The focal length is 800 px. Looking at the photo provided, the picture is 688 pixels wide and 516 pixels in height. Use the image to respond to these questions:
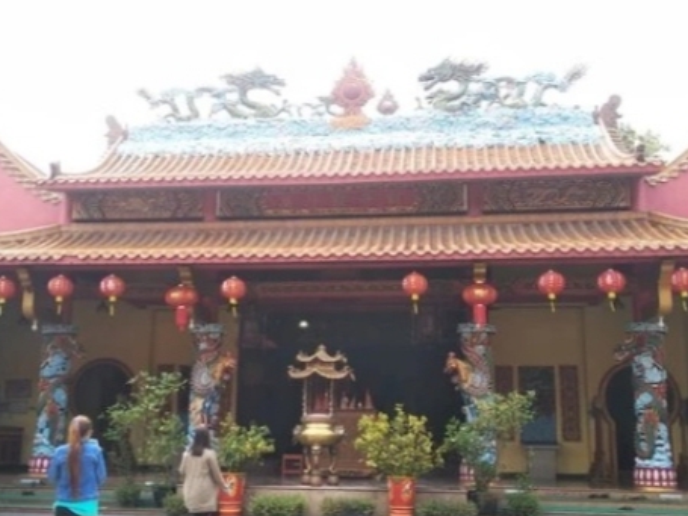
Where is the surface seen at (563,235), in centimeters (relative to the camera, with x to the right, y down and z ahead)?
(333, -34, 1227)

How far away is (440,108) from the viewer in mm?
15284

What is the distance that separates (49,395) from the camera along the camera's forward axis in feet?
39.8

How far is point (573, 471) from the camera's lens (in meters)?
13.8

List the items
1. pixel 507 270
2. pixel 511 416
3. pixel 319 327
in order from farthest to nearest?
1. pixel 319 327
2. pixel 507 270
3. pixel 511 416

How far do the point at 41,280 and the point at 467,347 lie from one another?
21.7ft

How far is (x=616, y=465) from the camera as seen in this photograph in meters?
13.5

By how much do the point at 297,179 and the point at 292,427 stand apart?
4.70 m

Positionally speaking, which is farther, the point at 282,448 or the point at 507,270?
the point at 282,448

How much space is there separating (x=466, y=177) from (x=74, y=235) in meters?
6.69

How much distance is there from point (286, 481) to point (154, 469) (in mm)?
3202

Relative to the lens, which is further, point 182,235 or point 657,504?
point 182,235

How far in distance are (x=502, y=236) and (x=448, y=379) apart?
358 cm

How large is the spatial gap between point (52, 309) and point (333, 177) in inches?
202

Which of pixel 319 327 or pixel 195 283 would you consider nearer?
pixel 195 283

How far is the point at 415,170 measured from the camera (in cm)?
1334

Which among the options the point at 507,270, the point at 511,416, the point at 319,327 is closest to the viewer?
the point at 511,416

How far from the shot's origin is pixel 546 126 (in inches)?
584

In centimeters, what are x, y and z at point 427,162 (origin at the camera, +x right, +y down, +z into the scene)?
(142, -163, 1387)

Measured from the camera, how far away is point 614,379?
14.2m

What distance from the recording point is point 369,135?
49.8ft

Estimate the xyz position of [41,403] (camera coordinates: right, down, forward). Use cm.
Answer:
(-460, 221, 1210)

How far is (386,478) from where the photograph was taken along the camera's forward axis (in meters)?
10.6
